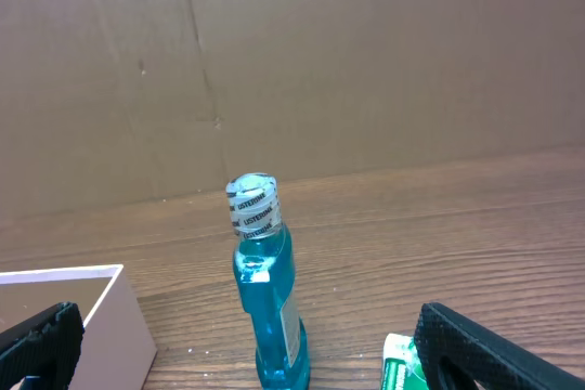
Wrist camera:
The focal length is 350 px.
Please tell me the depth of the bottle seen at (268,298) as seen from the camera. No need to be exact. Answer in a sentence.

It's about 21 cm away.

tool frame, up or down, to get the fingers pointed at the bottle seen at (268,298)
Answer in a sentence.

Move the gripper down.

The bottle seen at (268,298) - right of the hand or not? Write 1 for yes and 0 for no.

1

